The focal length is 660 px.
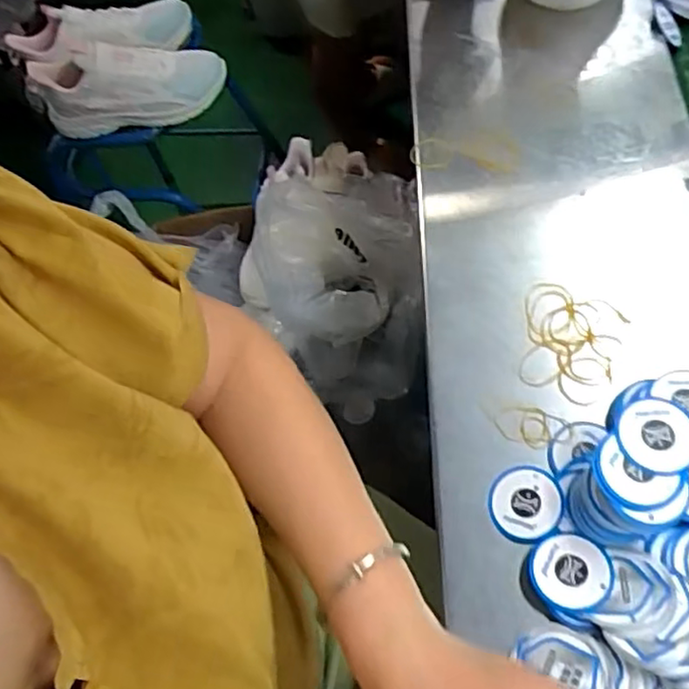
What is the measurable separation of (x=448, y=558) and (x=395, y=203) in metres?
0.539

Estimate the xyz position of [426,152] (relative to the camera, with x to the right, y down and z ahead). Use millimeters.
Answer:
(75, -175, 598)

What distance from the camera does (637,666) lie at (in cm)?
37.8

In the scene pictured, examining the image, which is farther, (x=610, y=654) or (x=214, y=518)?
(x=610, y=654)

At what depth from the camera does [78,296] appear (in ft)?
0.912

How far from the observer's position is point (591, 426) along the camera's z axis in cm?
46.1

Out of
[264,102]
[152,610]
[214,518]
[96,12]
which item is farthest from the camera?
[264,102]

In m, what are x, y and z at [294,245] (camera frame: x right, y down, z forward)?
(-0.066, -0.131, 0.872)

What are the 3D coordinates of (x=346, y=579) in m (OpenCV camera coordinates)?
(0.001, 0.127, 0.355)

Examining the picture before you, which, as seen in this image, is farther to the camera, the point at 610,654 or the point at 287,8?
the point at 287,8

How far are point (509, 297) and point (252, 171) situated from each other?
103.0 centimetres

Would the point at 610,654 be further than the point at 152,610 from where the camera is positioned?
Yes

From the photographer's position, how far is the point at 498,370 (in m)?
0.498

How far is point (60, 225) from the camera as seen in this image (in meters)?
0.270

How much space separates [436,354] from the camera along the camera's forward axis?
1.691 feet

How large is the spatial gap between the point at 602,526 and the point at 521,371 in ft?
0.406

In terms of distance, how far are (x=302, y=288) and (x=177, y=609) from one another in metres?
0.561

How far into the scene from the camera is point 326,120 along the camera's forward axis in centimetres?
140.1

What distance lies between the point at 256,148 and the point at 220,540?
3.942ft

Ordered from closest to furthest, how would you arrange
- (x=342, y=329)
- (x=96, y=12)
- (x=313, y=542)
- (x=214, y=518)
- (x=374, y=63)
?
(x=214, y=518) < (x=313, y=542) < (x=342, y=329) < (x=96, y=12) < (x=374, y=63)

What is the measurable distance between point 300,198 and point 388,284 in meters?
0.161

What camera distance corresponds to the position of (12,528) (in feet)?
0.835

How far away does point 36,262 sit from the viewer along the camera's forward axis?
10.36 inches
